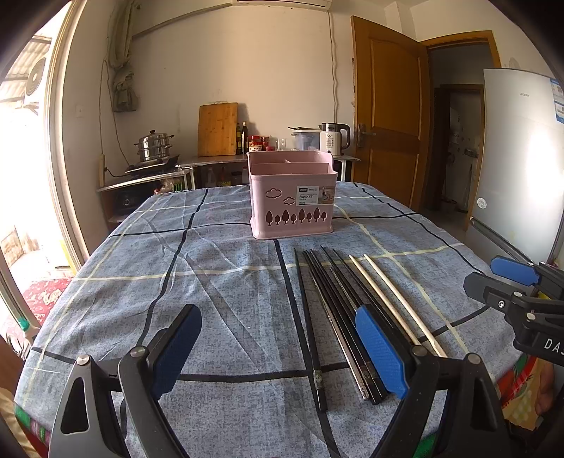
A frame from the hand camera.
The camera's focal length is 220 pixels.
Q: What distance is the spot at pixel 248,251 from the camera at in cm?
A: Along the camera's viewing axis, the spot at pixel 248,251 is 33.1 cm out.
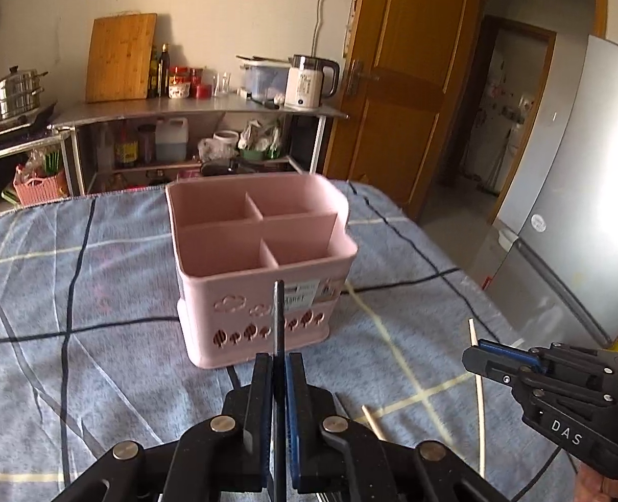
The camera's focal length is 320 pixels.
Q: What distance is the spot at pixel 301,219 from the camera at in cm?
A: Along the camera's viewing axis, the spot at pixel 301,219 is 27.5 cm out.
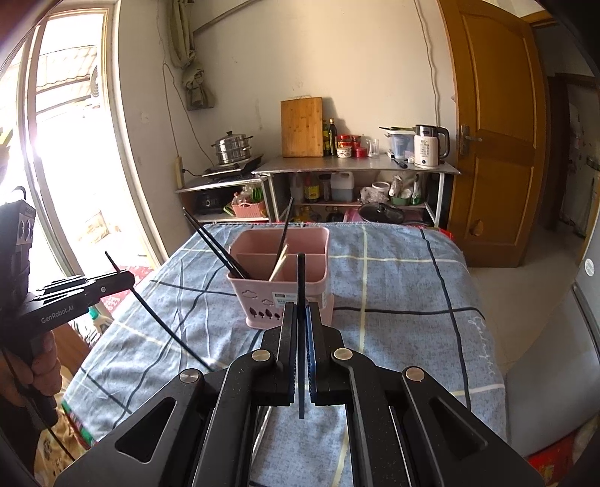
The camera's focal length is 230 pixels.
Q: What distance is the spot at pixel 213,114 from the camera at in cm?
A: Along the camera's viewing axis, the spot at pixel 213,114 is 159.5 cm out.
